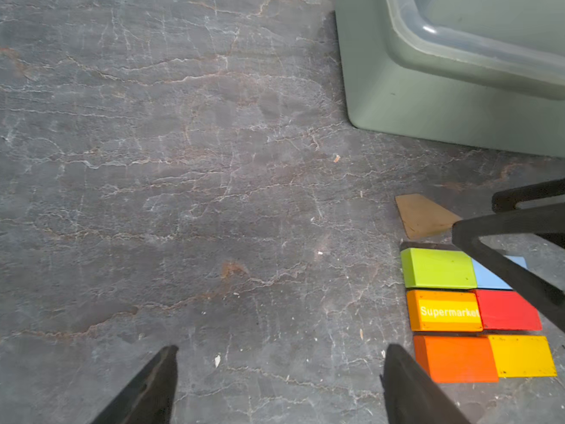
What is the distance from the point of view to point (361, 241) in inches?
10.07

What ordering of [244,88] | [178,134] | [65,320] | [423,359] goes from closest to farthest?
[65,320] < [423,359] < [178,134] < [244,88]

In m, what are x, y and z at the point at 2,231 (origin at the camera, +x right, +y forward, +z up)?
(-0.193, 0.195, -0.013)

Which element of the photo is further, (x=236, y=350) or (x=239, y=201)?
(x=239, y=201)

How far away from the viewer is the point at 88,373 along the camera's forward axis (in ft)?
0.595

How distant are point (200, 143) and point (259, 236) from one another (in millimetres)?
93

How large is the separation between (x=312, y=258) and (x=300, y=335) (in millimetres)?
56

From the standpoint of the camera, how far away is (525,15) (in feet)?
0.628

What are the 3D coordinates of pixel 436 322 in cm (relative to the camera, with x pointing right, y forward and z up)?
(12.2, 23.1, -8.1)

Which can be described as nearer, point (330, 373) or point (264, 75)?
point (330, 373)

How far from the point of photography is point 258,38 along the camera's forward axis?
309 mm

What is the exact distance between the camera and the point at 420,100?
242 millimetres

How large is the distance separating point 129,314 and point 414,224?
246 millimetres

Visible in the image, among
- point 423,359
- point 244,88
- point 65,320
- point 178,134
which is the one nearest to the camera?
point 65,320

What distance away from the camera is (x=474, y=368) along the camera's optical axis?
0.740 ft

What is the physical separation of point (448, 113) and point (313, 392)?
0.245 m

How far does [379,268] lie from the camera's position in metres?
0.252

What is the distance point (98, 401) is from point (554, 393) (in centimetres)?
35.3

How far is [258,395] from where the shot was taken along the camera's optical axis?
19.9cm

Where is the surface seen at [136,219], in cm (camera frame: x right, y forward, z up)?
(-11.1, 21.8, -0.5)

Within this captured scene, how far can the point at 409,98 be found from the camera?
24.0cm

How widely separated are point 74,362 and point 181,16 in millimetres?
303
